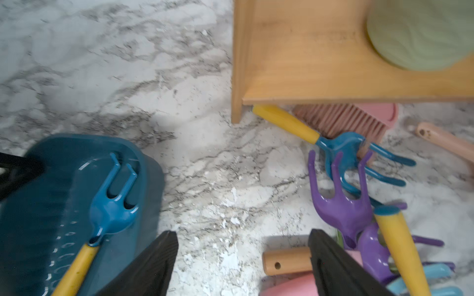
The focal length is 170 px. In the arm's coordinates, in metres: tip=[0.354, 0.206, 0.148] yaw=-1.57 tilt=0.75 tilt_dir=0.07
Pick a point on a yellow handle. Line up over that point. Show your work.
Yellow handle: pixel (68, 287)
Going straight down, the gripper lands at: (244, 217)
Gap right in the picture ≈ -0.217 m
Gap up in the picture ≈ -0.077 m
Picture right, in the arm's axes = (cos(yaw), sin(yaw)) = (cos(-1.57), sin(-1.57)) = (0.001, -1.000)
Picture up, in the arm's axes = (-sin(yaw), cos(yaw)) = (1.000, 0.001)
Move = gap right × picture right + gap up × picture up = -0.217 × (0.001, -1.000) + (-0.077) × (1.000, 0.001) = (-0.077, 0.217) m
New position = tip + move = (0.354, 0.206) + (-0.077, 0.217) = (0.277, 0.423) m
Distance to move = √((-0.077)² + 0.217²) = 0.230 m
Lined up to begin with (within 0.02 m)? 0.230 ≥ 0.02, so no
